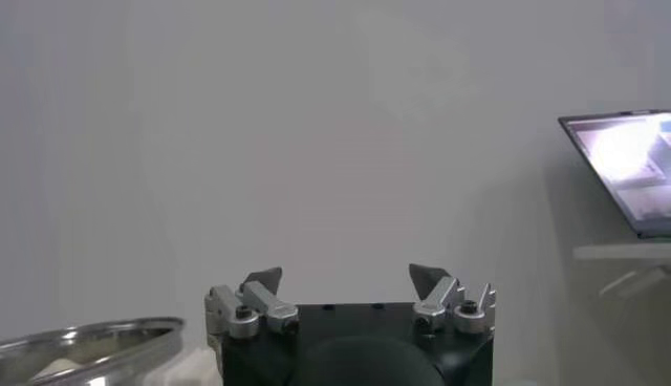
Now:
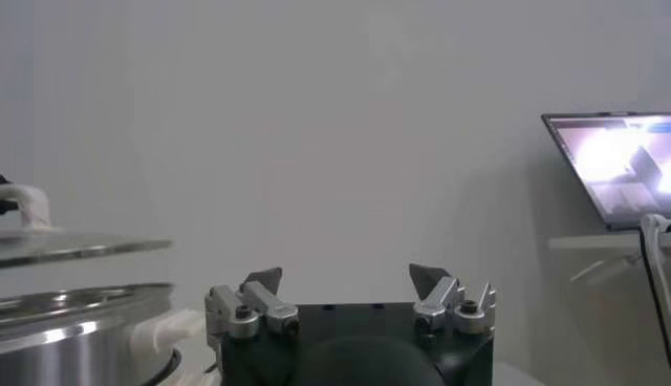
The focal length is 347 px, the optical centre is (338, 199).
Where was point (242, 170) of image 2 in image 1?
[252, 190]
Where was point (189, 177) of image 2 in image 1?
[198, 200]
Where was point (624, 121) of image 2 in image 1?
[646, 119]
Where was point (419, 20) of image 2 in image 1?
[426, 28]
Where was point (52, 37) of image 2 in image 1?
[60, 66]
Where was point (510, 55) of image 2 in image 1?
[521, 58]
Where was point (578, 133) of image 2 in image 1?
[598, 136]
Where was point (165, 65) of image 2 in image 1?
[170, 88]
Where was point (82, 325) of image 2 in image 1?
[91, 382]
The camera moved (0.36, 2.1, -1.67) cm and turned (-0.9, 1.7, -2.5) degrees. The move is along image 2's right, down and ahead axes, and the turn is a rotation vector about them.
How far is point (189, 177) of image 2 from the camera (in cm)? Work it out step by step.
Same point in image 1: (198, 200)
Lens distortion: small
Without the rotation = (198, 200) rotated by (0.9, -1.7, 2.5) degrees = (186, 188)
Parallax in y = 188 - 177 = 11 px
Pixels from centre = 188 - 199 = -11 px
Depth = (focal length * move down - pixels from centre * move ahead) / parallax = (347 * 2.1 - (-11) * (-1.67)) / 11 = (728.7 - 18.37) / 11 = 710.33 / 11 = 64.6 cm
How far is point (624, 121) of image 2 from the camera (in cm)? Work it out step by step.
Same point in image 1: (646, 119)
Lens distortion: small
Without the rotation = (646, 119) rotated by (0.9, -1.7, 2.5) degrees = (632, 128)
Parallax in x = 632 - 624 = 8 px, too small to triangulate
Depth by eye ~ 67.9 cm
